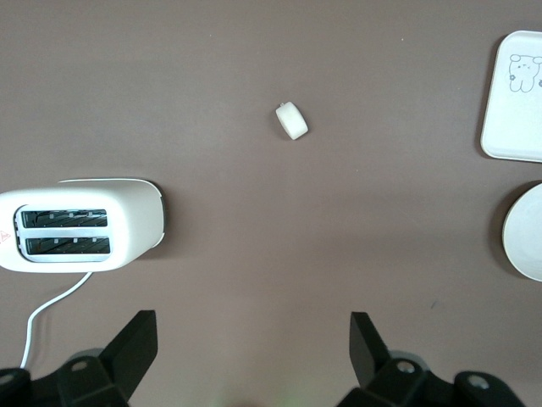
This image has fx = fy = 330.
How far is the spot at pixel column 218, row 283 from where the picture was taken? Answer: 66.0 cm
I'd like the distance from the camera to the spot at pixel column 483, row 288. Answer: 65.5 cm
For this image, determine the depth of the spot at pixel column 54, row 140. Answer: 61.9 cm
How far from the camera would you say the spot at pixel column 485, row 136 is? Answer: 60.2 cm
How far does the camera sit from the spot at pixel column 348, row 44? Answer: 58.6 cm
Compute the depth of the spot at pixel column 285, row 85 in camera coordinates. Answer: 59.9 cm
